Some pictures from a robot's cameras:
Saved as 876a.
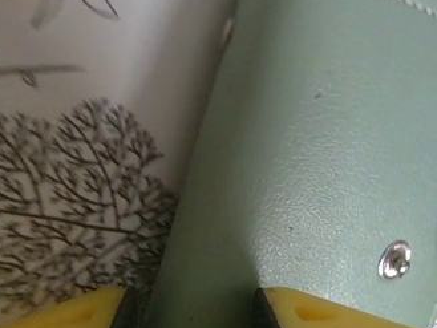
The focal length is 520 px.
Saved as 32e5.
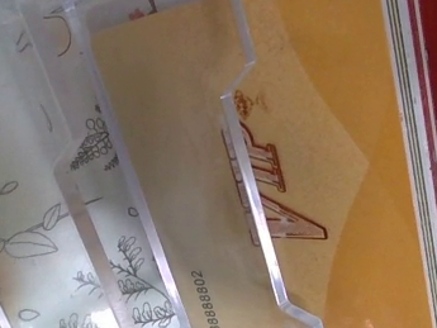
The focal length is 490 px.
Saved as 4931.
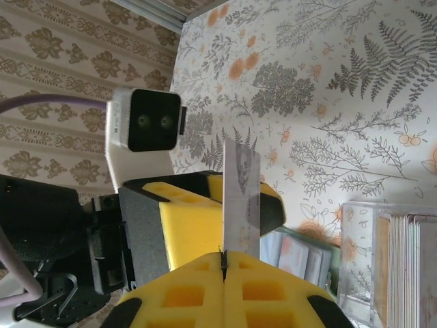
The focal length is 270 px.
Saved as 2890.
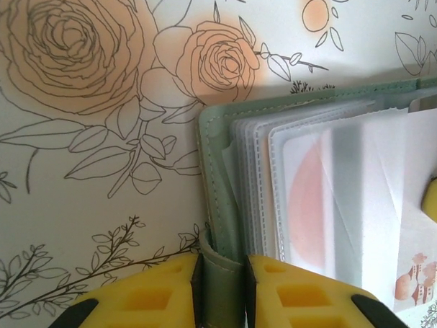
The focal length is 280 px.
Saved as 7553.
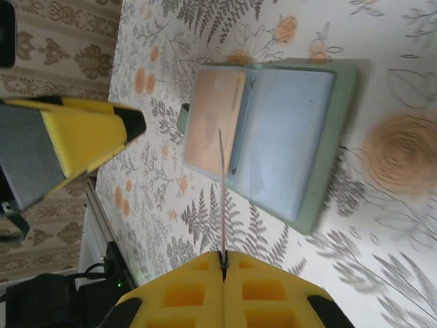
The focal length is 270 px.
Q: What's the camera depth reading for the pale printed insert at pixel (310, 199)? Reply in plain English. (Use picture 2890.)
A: It's 9.4 cm away.
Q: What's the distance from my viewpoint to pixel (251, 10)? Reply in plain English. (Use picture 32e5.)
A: I'd estimate 8.9 cm.
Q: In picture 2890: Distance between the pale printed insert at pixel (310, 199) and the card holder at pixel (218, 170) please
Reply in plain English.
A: approx 3.3 cm
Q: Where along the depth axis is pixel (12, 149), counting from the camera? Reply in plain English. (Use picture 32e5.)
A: Somewhere near 10.8 cm.
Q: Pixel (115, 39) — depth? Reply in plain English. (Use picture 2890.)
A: Maybe 7.4 cm.
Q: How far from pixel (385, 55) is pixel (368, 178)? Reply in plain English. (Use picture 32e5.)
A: 2.3 cm or so.
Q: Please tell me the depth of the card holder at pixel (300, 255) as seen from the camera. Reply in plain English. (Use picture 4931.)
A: Close to 30.8 cm.
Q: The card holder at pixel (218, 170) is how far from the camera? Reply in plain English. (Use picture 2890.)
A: Depth: 9.0 cm.
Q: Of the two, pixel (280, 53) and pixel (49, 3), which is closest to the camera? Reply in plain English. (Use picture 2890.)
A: Pretty sure it's pixel (49, 3).
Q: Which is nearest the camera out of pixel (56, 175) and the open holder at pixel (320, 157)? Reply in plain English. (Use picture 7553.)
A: Pixel (56, 175) is closest.
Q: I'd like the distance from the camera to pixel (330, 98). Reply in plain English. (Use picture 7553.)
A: I'd say 15.5 cm.
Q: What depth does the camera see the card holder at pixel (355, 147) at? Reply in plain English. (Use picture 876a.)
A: Approximately 9.5 cm.
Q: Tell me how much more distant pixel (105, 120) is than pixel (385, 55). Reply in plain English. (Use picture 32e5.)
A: Approximately 3.8 cm.
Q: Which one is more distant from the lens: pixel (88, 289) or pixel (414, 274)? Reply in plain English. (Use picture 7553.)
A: Pixel (88, 289) is deeper.
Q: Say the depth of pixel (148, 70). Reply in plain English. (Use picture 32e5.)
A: Pixel (148, 70) sits about 9.5 cm away.
